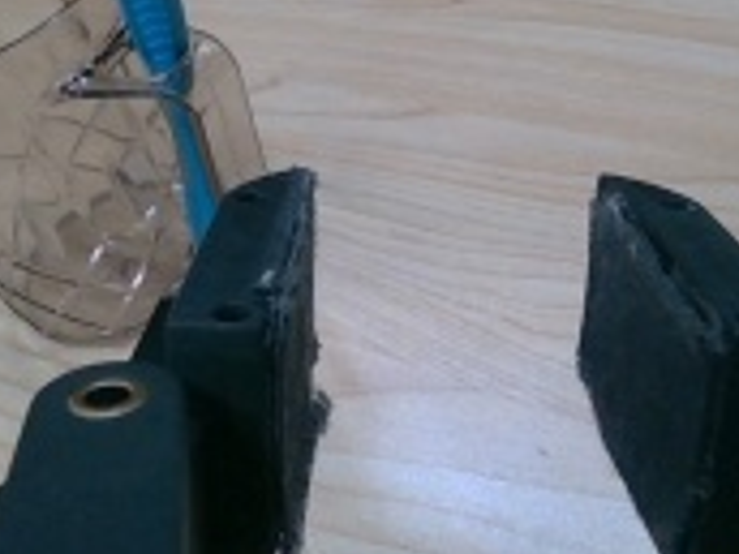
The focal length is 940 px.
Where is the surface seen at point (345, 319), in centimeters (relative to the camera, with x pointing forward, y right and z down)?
(26.2, -0.7, 1.2)

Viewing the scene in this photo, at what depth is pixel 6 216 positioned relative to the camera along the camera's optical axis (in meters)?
0.232

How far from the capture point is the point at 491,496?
21.9 centimetres

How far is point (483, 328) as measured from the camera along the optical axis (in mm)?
251

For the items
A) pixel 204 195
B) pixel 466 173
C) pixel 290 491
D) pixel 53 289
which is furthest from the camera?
pixel 466 173

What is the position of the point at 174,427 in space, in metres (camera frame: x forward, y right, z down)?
(0.068, -0.014, 0.011)

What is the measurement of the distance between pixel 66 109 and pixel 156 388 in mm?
160

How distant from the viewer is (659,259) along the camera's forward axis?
87 millimetres

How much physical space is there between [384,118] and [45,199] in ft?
0.415

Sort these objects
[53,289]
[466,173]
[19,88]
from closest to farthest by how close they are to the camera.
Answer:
[19,88] → [53,289] → [466,173]

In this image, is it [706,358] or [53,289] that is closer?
[706,358]

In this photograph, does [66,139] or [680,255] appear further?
[66,139]

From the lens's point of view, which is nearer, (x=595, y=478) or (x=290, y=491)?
(x=290, y=491)

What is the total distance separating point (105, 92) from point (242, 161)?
0.119 ft

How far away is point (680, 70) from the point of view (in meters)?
0.300

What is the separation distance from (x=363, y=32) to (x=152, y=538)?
0.315 m

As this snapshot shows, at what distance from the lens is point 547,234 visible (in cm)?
26.7

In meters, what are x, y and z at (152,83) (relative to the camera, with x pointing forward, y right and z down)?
(0.208, -0.049, -0.044)

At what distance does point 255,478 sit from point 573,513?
0.486 ft

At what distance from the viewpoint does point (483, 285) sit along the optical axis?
26.0 centimetres

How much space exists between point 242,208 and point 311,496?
5.68 inches

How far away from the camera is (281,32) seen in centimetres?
36.5

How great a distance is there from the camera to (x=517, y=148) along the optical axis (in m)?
0.293
